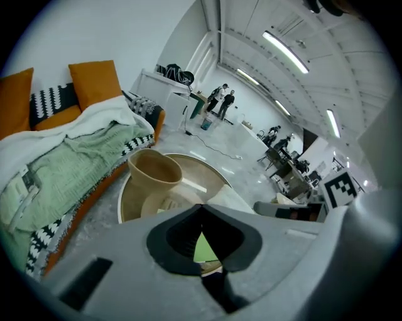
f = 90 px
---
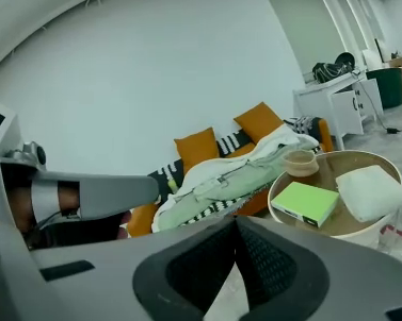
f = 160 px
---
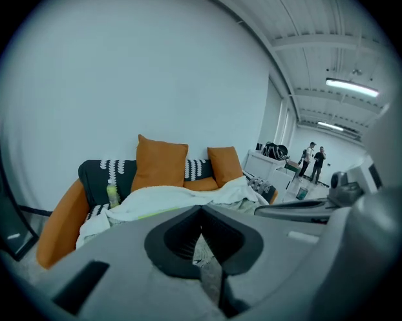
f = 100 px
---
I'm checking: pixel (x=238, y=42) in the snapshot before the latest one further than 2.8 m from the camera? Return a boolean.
false
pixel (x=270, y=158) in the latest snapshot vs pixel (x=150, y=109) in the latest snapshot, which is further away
pixel (x=270, y=158) in the latest snapshot
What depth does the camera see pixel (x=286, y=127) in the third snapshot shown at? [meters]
2.88
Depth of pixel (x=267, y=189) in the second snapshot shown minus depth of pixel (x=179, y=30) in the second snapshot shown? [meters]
-0.34
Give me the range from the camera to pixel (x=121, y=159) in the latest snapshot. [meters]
0.61
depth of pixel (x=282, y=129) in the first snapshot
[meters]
4.93
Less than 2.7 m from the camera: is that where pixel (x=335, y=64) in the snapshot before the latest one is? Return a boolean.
true
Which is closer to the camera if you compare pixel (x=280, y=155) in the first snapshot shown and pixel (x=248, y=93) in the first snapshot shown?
pixel (x=280, y=155) in the first snapshot shown
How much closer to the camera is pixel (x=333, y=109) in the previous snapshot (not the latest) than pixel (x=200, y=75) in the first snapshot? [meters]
1.76
